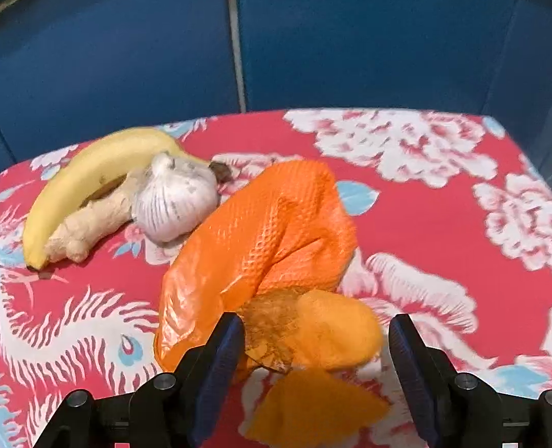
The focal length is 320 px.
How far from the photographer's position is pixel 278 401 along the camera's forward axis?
119 millimetres

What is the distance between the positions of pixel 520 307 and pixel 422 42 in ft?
1.386

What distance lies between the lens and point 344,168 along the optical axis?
0.216 meters

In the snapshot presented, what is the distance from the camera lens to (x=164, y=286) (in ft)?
0.450

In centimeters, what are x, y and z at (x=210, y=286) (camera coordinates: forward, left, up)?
(13.0, 2.8, -2.6)

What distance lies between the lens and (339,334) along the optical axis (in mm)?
119

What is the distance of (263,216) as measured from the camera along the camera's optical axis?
0.462ft

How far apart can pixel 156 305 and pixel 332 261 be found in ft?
0.313

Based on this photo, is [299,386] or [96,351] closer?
[299,386]

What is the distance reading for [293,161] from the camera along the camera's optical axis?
0.524ft

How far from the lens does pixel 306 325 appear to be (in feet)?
0.398

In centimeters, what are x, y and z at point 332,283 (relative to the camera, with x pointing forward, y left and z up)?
(14.5, -2.6, -2.8)

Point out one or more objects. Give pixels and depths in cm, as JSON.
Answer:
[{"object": "ginger root", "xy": [91, 221], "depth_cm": 17.8}, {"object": "red flowered tablecloth", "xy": [454, 216], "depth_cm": 18.1}, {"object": "garlic bulb", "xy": [175, 198], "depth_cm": 16.6}, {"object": "banana", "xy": [86, 180], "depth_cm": 19.8}, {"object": "orange plastic bag", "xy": [270, 246], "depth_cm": 13.5}]

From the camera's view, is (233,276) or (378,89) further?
(378,89)

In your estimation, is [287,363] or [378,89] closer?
[287,363]

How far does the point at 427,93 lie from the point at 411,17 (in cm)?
14.9

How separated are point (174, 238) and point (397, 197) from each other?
0.143 metres

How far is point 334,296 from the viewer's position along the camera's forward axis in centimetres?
12.6
